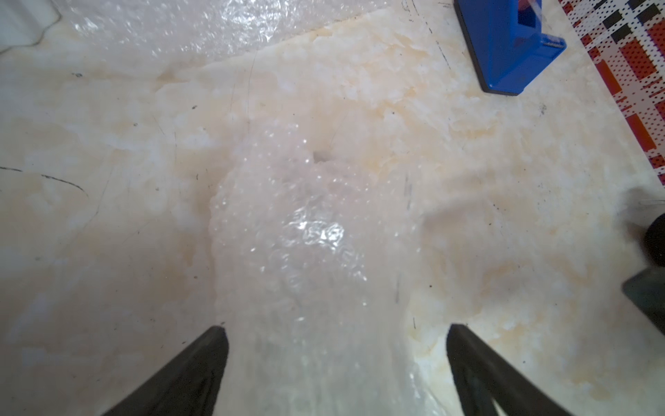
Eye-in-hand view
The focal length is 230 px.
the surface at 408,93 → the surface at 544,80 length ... 10.1 in
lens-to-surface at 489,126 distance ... 11.0 in
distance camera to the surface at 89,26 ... 6.8 in
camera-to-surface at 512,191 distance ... 10.3 in
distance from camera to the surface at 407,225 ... 8.2 in
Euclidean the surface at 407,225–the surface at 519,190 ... 6.3 in
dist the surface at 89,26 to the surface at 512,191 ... 16.0 in
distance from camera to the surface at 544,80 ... 13.7 in
